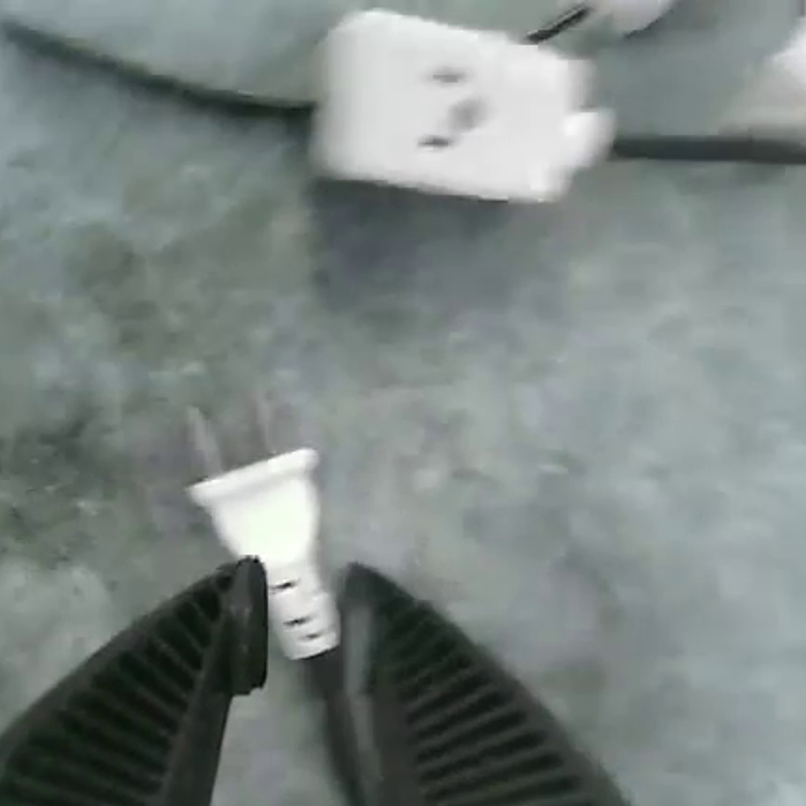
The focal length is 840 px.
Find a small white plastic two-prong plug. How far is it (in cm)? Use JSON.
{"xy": [263, 512], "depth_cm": 16.3}
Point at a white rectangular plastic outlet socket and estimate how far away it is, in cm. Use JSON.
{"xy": [450, 111], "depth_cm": 16.6}
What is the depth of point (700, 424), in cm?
19.6
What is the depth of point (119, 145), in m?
0.172
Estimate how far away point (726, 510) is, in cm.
19.5
